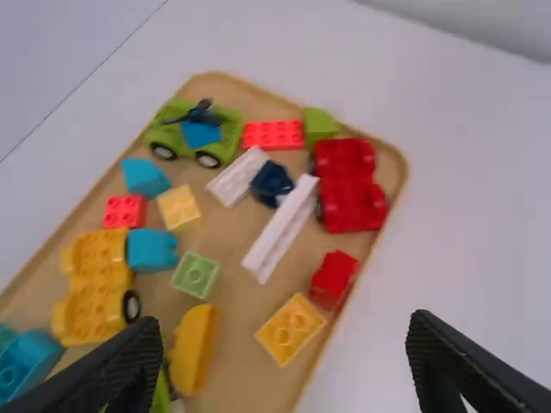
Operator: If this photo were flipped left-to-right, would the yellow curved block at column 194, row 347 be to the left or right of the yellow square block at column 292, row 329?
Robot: Right
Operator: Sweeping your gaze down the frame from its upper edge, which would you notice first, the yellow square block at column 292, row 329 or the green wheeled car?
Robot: The green wheeled car
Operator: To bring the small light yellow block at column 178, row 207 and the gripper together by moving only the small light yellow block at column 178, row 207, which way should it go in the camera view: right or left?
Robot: Right
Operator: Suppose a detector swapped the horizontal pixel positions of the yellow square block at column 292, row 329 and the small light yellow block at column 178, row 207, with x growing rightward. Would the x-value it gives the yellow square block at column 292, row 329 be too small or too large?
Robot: Too small
